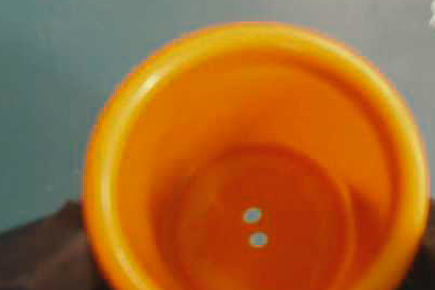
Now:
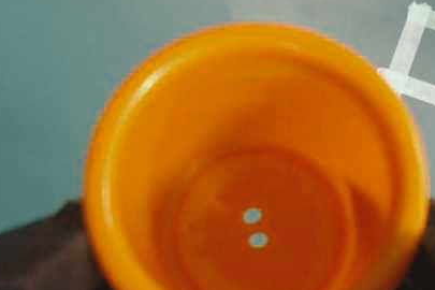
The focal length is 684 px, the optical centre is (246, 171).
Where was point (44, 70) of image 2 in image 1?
out of view
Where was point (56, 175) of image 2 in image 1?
out of view
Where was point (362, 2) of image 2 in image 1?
out of view
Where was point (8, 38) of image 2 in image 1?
out of view
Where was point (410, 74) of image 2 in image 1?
out of view
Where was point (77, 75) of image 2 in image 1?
out of view
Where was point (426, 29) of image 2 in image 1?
out of view
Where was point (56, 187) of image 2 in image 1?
out of view
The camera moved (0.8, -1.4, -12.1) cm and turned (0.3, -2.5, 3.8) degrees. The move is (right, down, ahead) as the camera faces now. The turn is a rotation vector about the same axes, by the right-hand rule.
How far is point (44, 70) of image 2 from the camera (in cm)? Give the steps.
Same point in image 1: out of view, so can't triangulate
Estimated depth: about 39.6 cm
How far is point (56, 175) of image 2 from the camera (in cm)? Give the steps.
Same point in image 1: out of view, so can't triangulate
Estimated depth: about 38.1 cm
